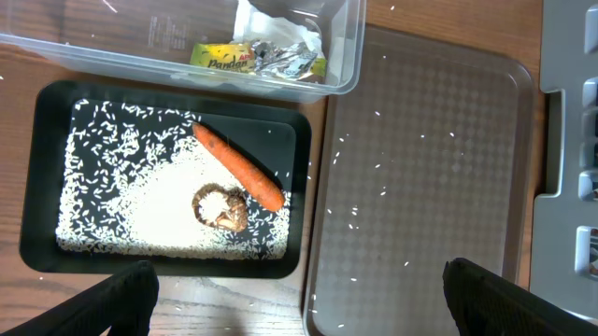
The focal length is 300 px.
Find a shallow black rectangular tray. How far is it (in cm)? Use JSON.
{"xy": [47, 258], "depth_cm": 31.6}
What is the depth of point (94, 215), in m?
0.330
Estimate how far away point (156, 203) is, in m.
0.342
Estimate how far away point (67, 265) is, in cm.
32.0
